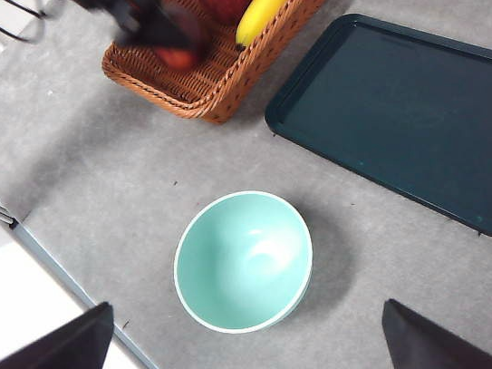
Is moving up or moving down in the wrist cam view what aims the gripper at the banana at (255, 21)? up
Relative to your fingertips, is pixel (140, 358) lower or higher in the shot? Lower.
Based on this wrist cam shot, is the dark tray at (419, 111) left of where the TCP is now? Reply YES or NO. NO.
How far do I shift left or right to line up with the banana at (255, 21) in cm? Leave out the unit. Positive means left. -0.8
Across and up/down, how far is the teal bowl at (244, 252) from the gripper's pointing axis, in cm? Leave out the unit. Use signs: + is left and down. 0.4, 10.3
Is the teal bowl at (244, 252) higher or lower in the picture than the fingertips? Higher.
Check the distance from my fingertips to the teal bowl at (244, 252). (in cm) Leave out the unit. 26.8
